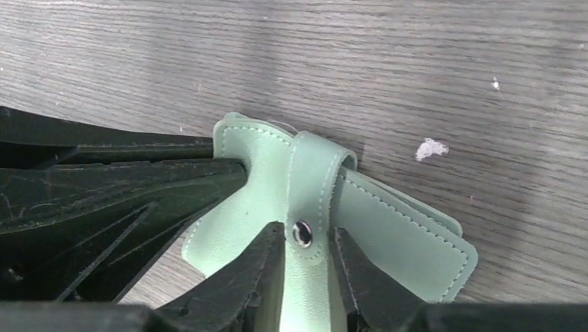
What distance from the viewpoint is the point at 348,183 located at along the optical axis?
146 mm

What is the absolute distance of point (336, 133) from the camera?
0.157 m

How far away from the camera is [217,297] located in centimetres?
8.5

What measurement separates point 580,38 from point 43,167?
15.1 centimetres

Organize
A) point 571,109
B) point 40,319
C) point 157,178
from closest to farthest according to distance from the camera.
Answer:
point 40,319 → point 571,109 → point 157,178

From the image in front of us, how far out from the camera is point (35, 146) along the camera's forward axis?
0.123 metres

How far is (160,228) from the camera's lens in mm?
158

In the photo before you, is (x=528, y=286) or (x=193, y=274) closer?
(x=528, y=286)

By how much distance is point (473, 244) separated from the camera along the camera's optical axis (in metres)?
0.134

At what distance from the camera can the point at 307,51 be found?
158 mm

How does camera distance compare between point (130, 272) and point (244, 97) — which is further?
point (244, 97)

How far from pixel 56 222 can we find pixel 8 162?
0.024 meters

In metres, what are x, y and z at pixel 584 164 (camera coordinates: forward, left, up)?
(0.113, -0.079, 0.000)

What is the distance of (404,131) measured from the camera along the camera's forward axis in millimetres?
141

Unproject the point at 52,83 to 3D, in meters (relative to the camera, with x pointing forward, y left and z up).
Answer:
(0.263, 0.142, 0.048)

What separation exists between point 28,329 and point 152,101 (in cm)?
19.0

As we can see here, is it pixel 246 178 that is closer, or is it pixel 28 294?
pixel 28 294

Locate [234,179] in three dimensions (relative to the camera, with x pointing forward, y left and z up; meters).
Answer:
(0.164, 0.022, -0.005)

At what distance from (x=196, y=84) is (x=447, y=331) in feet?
0.580

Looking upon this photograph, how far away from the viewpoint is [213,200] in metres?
0.164

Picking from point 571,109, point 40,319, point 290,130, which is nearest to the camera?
point 40,319

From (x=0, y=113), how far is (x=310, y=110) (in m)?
0.096

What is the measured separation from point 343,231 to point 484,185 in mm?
46
